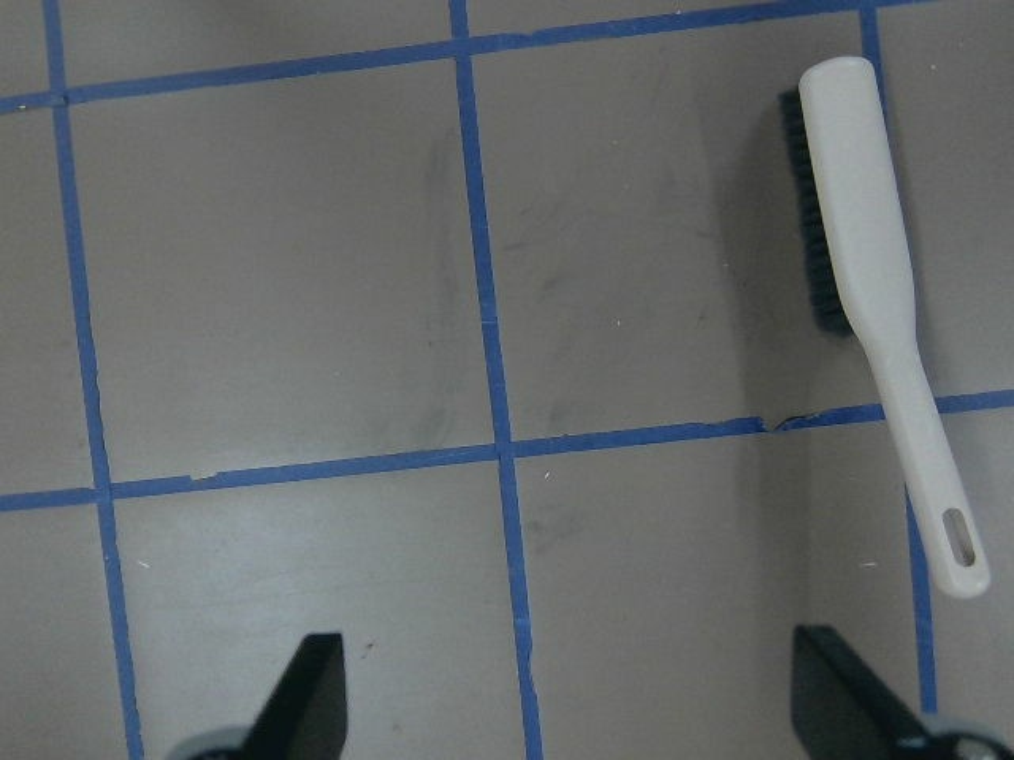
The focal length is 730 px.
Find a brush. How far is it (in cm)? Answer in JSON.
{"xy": [832, 117], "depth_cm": 37.7}
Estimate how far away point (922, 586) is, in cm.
43.5
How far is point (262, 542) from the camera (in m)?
0.443
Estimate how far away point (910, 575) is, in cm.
43.5
